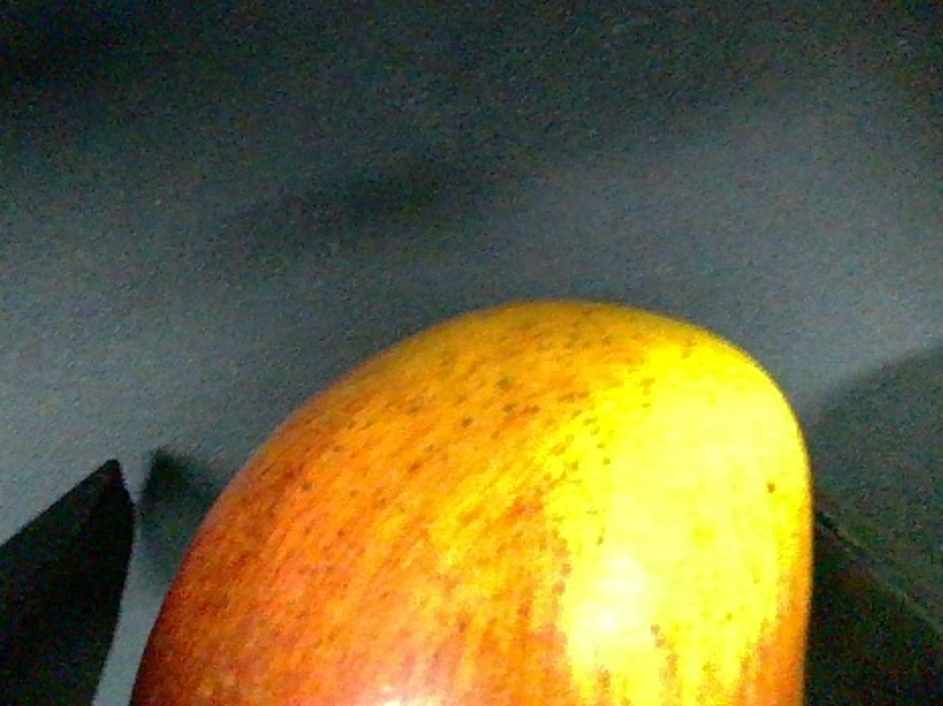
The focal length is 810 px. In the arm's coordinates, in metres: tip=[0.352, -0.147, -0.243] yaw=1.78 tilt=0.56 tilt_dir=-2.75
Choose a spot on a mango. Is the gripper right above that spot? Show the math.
Mango: at (499, 556)
Where the gripper would land: (423, 483)
Gap right in the picture ~ 0.007 m
Gap up in the picture ~ 0.003 m
Picture right, in the arm's axes = (cos(yaw), sin(yaw)) = (cos(1.78), sin(1.78)) = (-0.208, 0.978)
Picture up, in the arm's axes = (-sin(yaw), cos(yaw)) = (-0.978, -0.208)
Move = gap right * picture right + gap up * picture up = 0.007 * (-0.208, 0.978) + 0.003 * (-0.978, -0.208) = (-0.004, 0.006) m
Target = tip + move = (0.352, -0.147) + (-0.004, 0.006) = (0.348, -0.141) m
Distance to move = sqrt((-0.004)**2 + 0.006**2) = 0.007 m
Lined up (within 0.02 m)? 0.007 < 0.02, so yes
